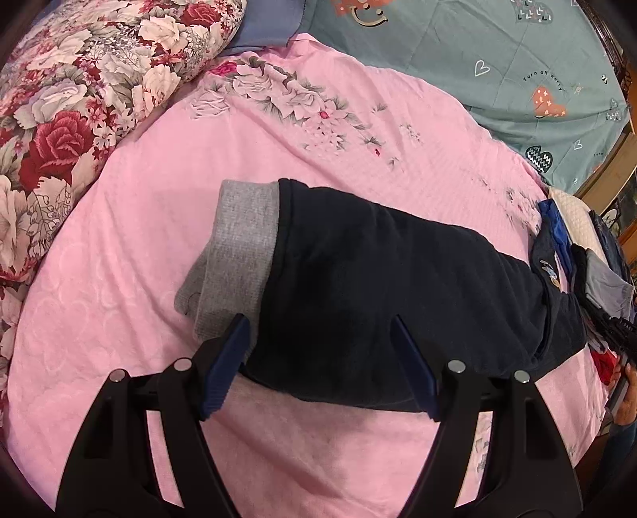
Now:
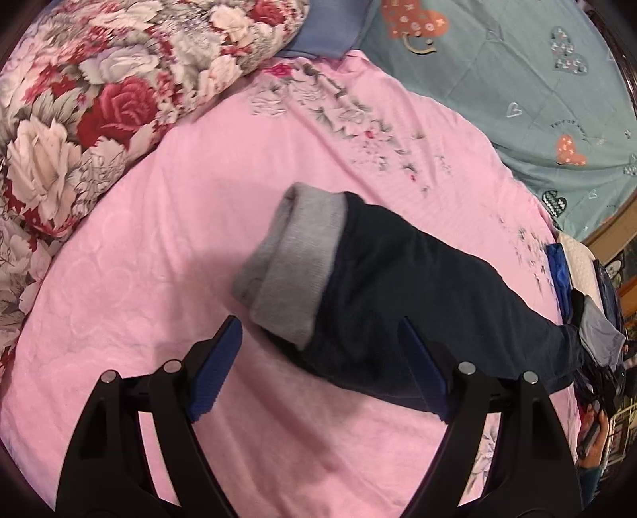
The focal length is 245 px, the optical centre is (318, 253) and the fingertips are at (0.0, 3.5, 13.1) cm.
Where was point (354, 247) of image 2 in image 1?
[296, 240]
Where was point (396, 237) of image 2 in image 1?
[350, 219]
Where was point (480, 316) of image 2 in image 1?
[471, 292]
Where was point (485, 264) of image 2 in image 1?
[470, 232]
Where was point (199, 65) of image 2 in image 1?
[130, 82]
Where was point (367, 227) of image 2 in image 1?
[307, 215]
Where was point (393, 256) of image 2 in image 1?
[349, 241]
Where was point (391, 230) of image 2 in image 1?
[343, 212]
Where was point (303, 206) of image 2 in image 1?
[226, 207]
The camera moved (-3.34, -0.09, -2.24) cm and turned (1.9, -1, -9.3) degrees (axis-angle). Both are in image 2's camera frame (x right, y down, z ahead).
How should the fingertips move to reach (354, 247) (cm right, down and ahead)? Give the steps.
Same point in image 1: (296, 240)
Lens distortion: small
Corrected for the turn = (296, 240) rotated by (-1.9, 1, 9.3) degrees = (302, 245)
Disparity in x = 302 - 354 = -52 px
Pixels from centre = 302 - 318 = -16 px
Depth = (focal length * move right - pixels from centre * move ahead) / disparity = (245 * (-3.34) - (-16) * (-2.24)) / (-52) = (-818.3 - 35.84) / (-52) = -854.14 / (-52) = 16.4 cm
Right of the camera = (x - centre x) * depth / focal length = (354 - 318) * 16.4 / 245 = 2.4 cm
Down from the camera = (y - centre y) * depth / focal length = (247 - 253) * 16.4 / 245 = -0.4 cm
From the fingertips = (right, down, depth) - fingertips = (2.4, -0.4, 16.4) - (0.0, 3.5, 13.1) = (2.4, -3.9, 3.3) cm
Is that point where the fingertips would close? no
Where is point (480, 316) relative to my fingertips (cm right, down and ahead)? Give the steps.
Same point in image 1: (471, 292)
Lens distortion: too large to triangulate
Depth ≈ 20.5 cm
Right of the camera ≈ 16.6 cm
Down from the camera ≈ 6.4 cm
From the fingertips = (right, down, depth) - fingertips = (16.6, 6.4, 20.5) - (0.0, 3.5, 13.1) = (16.6, 2.9, 7.4) cm
Is that point where the fingertips would close? no
